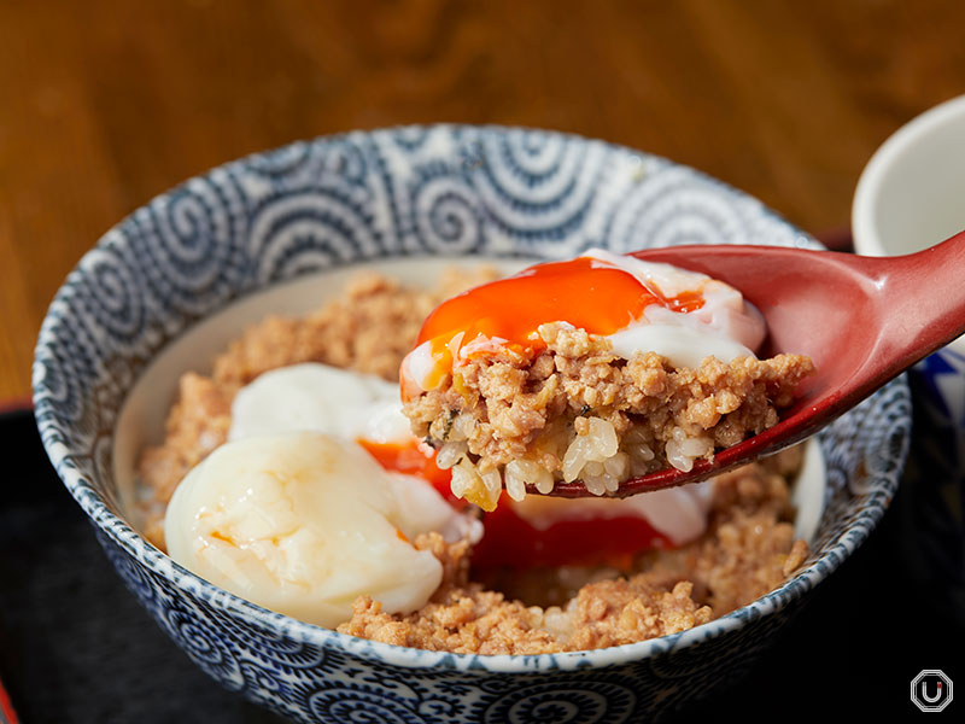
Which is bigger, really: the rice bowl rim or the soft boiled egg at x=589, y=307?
The rice bowl rim.
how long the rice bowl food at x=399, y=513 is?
10.1 cm.
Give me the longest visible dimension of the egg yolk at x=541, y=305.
4.0 cm.
